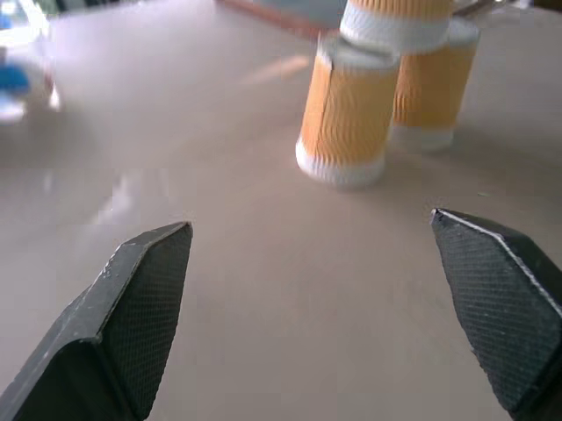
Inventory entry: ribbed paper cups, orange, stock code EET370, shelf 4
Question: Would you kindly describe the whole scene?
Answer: Two dark gripper fingers reach in from the lower corners over a smooth, greyish-brown surface. Beyond them are three ribbed orange cups with white bands, one resting on top of the other two. Some blurry items, including something blue on the left, sit near the edges of the view.

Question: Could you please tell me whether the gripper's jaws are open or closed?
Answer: Open

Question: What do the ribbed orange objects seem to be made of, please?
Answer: Paper or cardboard

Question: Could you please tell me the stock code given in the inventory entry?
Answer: The stock code is EET370.

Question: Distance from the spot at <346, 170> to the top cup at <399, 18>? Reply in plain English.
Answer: The top cup at <399, 18> and the spot at <346, 170> are 9.5 cm apart.

